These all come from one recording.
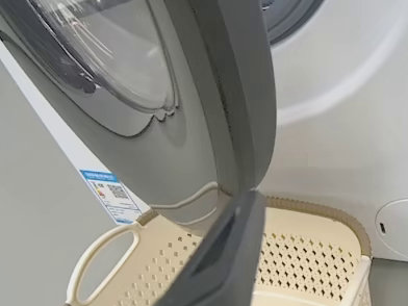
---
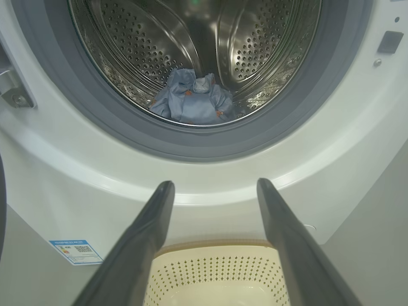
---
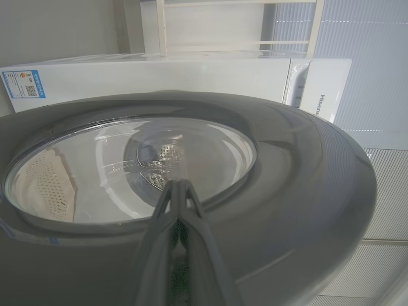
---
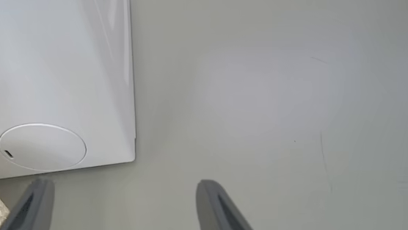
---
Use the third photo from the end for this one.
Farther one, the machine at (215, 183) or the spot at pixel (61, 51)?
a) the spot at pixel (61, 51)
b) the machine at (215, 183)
b)

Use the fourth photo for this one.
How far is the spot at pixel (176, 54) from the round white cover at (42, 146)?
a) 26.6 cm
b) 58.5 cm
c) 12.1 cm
a)

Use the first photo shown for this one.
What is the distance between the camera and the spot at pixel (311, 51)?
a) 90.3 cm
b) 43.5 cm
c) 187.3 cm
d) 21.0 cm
b)

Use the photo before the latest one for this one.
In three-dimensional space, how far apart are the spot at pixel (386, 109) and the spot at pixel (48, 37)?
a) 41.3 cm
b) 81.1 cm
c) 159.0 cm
c)

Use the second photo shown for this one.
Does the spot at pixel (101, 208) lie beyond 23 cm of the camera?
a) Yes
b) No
a)

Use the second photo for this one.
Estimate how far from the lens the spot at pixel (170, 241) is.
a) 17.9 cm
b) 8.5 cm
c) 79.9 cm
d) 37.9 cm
d)

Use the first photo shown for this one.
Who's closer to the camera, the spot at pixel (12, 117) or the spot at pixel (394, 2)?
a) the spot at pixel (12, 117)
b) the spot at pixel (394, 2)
b)

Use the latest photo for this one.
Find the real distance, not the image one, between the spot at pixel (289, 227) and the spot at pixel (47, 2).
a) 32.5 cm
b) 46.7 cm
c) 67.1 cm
a)

